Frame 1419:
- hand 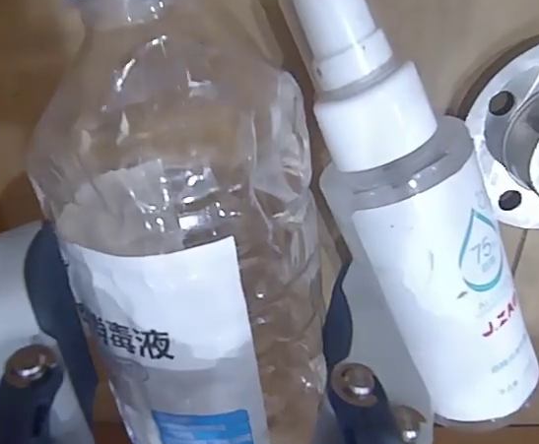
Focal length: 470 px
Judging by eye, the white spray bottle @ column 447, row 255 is 0.125 meters from the camera.
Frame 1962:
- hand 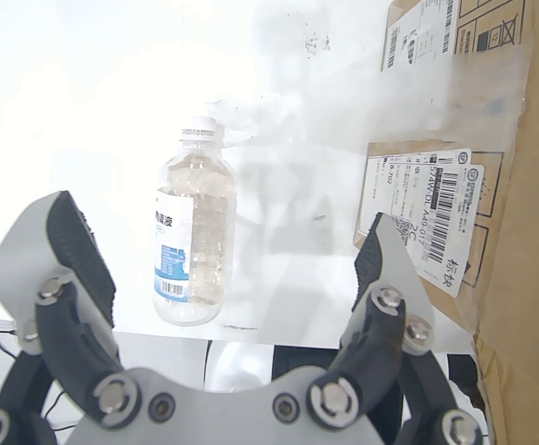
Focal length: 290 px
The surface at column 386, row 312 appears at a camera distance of 0.086 meters.
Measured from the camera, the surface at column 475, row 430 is 0.071 meters away.
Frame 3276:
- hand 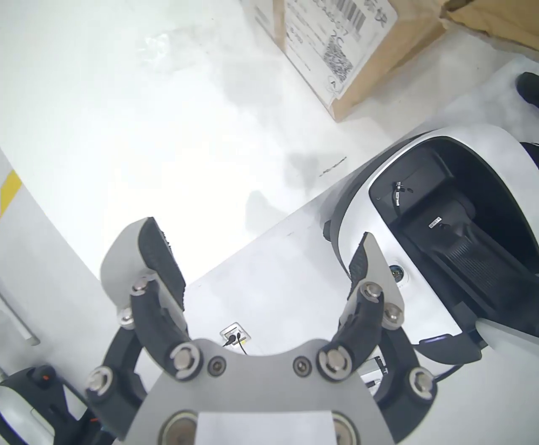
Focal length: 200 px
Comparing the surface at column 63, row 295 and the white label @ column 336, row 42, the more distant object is the surface at column 63, row 295.
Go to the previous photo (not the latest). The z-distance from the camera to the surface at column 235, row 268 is 0.313 meters.
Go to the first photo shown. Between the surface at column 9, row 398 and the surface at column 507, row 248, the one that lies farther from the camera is the surface at column 507, row 248.
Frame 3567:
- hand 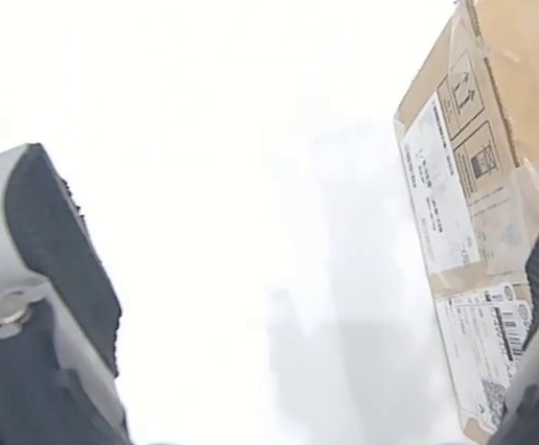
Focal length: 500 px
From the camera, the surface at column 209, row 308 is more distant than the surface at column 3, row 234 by 0.277 meters.
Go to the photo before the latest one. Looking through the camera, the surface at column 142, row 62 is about 0.228 meters away.
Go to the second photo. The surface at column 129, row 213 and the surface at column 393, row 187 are 0.247 meters apart.
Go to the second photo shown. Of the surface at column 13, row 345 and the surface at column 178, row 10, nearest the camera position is the surface at column 178, row 10.
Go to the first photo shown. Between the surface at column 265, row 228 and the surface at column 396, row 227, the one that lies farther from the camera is the surface at column 396, row 227.
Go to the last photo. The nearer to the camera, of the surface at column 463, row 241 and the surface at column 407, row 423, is the surface at column 463, row 241.
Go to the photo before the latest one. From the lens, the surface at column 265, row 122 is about 0.232 meters away.
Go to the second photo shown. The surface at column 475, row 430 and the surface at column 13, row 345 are 1.313 meters apart.
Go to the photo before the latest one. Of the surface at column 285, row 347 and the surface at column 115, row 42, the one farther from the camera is the surface at column 285, row 347.
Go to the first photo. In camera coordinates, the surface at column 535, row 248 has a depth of 0.161 meters.
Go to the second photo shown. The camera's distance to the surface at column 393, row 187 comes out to 0.251 meters.
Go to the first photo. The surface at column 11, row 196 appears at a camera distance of 0.158 meters.
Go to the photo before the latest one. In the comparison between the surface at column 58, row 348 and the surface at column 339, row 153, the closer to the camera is the surface at column 339, row 153.
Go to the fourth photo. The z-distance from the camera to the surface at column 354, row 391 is 0.354 meters.
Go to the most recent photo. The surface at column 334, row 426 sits 0.351 meters from the camera.
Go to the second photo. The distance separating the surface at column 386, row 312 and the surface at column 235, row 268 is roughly 0.239 meters.
